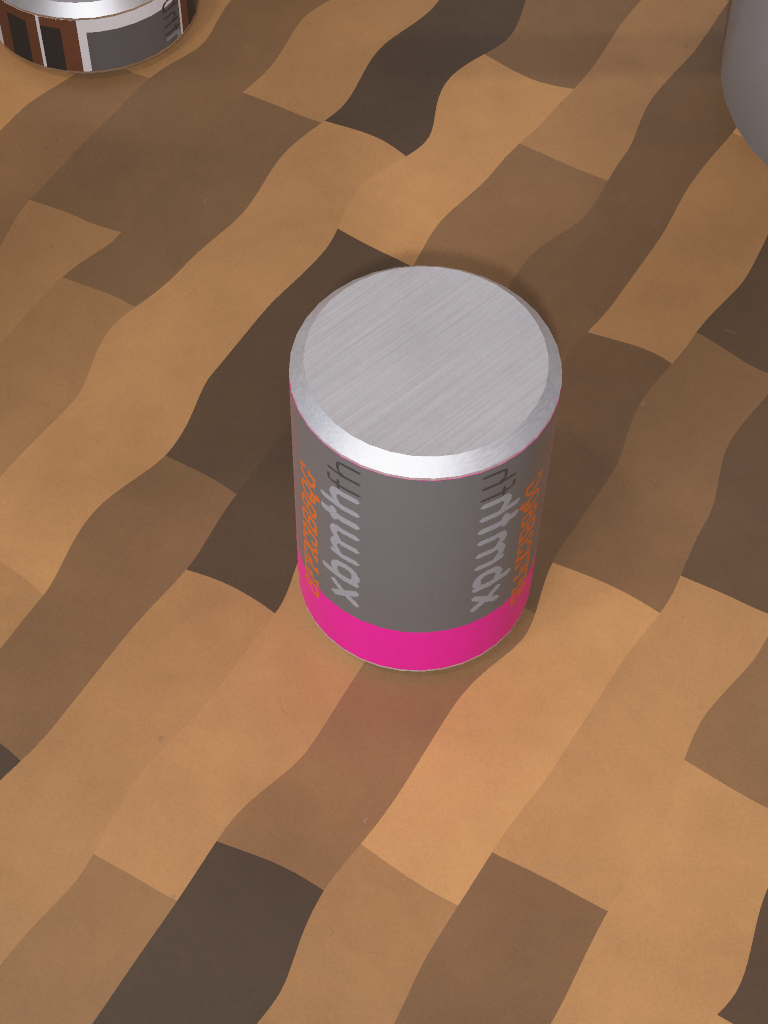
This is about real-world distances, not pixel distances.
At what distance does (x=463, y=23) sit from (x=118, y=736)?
13.47 inches

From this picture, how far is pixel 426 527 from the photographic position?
1.564 ft

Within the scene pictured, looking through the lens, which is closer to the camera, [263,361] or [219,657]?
[219,657]

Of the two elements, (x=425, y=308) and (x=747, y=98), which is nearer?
(x=425, y=308)

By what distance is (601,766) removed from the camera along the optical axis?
529 millimetres

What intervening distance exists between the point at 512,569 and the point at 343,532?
5.6cm

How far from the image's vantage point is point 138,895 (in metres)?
0.504

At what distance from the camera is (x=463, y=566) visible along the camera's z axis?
0.496m

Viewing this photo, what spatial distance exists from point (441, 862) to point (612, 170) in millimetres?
289

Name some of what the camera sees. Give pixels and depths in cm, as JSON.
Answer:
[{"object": "can", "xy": [420, 462], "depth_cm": 45.7}]

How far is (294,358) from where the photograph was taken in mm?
478

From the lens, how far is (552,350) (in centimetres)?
48.0

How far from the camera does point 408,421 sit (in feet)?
1.520

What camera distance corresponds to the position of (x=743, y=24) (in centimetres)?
65.8

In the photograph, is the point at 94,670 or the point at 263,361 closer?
the point at 94,670

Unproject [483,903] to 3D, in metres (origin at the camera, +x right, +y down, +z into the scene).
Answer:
(0.028, 0.112, 0.504)

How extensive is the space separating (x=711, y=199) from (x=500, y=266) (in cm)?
8.8

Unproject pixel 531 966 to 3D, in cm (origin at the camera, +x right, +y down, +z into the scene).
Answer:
(4.1, 12.7, 49.4)
